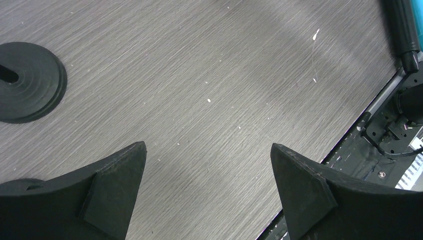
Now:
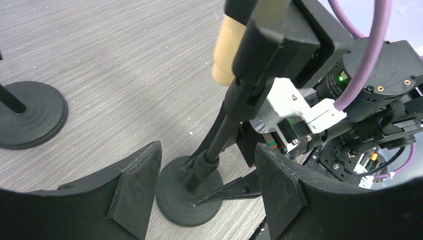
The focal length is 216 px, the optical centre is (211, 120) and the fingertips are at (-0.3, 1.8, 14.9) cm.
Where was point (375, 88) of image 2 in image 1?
out of view
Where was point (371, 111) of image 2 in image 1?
out of view
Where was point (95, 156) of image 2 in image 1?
[100, 129]
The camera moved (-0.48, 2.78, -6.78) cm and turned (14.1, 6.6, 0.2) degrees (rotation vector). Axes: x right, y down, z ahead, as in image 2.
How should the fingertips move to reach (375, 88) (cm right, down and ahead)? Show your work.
Match in image 1: out of view, so can't triangulate
Depth by eye ~ 15.9 cm
Right of the camera = (x - centre x) * depth / focal length = (375 - 211) * 15.9 / 216 = 12.1 cm
Down from the camera = (y - centre y) * depth / focal length = (88 - 120) * 15.9 / 216 = -2.4 cm
From the fingertips = (right, down, depth) - fingertips = (12.1, -2.4, 15.9) - (-0.3, 1.8, 14.9) = (12.4, -4.2, 1.0) cm
Between the fingers? no
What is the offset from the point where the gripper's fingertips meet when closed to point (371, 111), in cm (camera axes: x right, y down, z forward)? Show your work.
Match in image 1: out of view, so can't triangulate
Depth by eye ~ 18.4 cm
Right of the camera ~ 13.8 cm
Down from the camera ~ -0.8 cm
From the fingertips = (right, down, depth) - fingertips = (13.8, -0.8, 18.4) - (-0.3, 1.8, 14.9) = (14.1, -2.6, 3.5) cm
Between the fingers? no
